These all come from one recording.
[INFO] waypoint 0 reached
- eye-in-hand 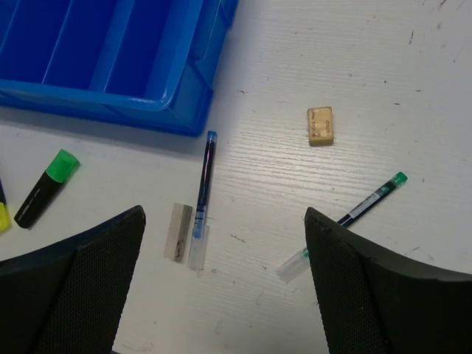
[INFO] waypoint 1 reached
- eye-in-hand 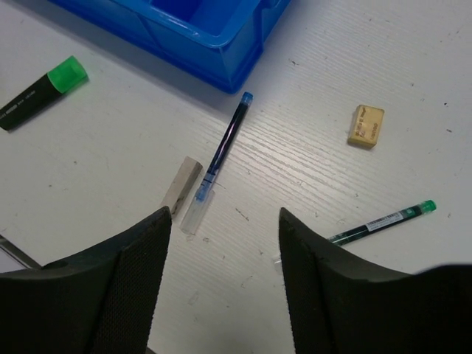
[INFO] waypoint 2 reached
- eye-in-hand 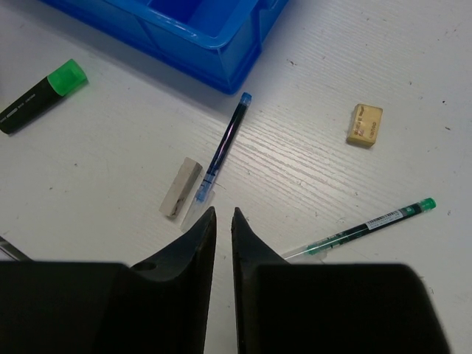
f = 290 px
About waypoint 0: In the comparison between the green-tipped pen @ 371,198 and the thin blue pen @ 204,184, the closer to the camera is the green-tipped pen.
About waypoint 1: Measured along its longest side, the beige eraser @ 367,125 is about 36mm.
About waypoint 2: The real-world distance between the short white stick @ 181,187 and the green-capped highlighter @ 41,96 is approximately 185mm.
